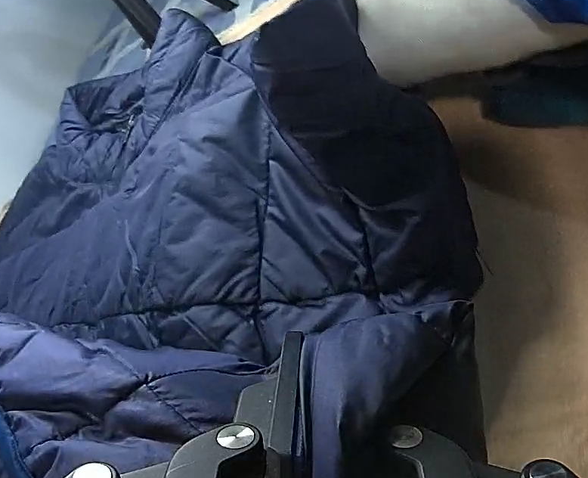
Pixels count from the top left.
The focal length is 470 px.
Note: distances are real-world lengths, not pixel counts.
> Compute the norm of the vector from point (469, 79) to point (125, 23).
Roughly 0.746 m.
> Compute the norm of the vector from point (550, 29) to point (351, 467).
Roughly 0.122 m.
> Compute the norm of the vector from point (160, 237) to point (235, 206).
Roughly 0.049 m.
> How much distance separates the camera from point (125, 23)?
0.745 m or so.
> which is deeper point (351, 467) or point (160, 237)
Point (160, 237) is further.
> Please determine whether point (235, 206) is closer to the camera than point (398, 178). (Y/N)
N
